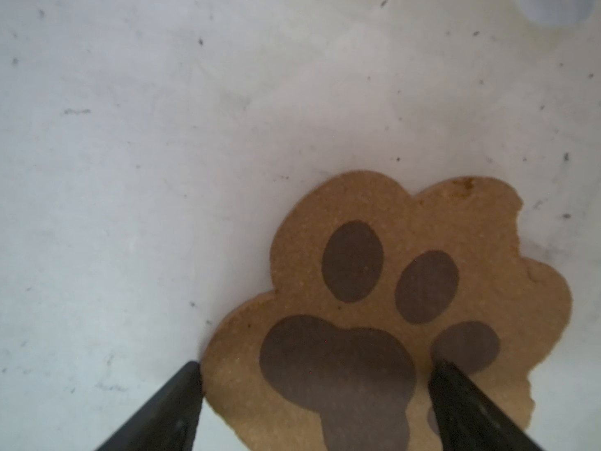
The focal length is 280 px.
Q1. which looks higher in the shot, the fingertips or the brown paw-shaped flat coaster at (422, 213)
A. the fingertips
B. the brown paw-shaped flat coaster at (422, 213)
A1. B

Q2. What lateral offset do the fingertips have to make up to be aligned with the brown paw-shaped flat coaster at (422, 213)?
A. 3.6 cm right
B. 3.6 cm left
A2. A

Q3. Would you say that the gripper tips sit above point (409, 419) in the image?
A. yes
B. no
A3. A

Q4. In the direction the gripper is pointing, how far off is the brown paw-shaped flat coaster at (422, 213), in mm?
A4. 20 mm

